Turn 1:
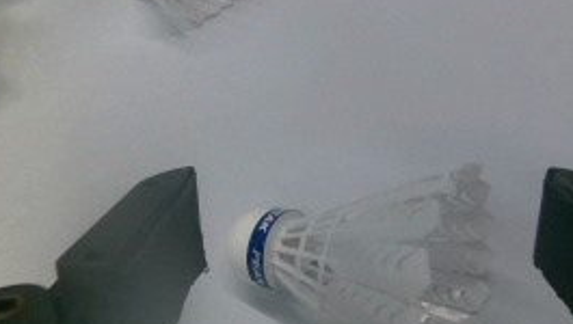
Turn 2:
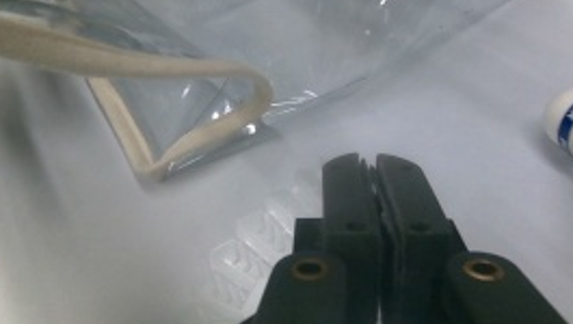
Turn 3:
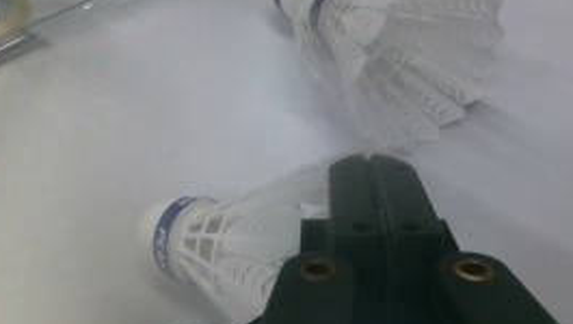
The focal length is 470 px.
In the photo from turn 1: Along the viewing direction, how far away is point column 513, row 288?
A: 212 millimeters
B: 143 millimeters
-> B: 143 millimeters
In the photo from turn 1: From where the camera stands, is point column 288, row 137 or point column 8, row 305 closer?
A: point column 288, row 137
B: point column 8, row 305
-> B: point column 8, row 305
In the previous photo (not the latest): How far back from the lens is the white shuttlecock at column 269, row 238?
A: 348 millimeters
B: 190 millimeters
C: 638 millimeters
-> B: 190 millimeters
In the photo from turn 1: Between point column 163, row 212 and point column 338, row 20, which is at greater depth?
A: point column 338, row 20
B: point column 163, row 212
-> A: point column 338, row 20
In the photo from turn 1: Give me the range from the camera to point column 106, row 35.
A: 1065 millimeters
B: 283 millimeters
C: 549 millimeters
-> B: 283 millimeters
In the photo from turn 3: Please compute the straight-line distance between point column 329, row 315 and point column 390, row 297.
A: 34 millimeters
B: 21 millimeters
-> B: 21 millimeters
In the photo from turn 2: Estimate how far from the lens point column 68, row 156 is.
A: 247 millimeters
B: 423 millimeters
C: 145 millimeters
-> A: 247 millimeters
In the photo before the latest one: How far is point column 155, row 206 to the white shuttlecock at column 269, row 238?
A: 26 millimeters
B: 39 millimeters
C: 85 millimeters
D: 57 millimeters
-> D: 57 millimeters
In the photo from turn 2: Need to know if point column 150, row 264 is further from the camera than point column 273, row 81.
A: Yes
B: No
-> B: No
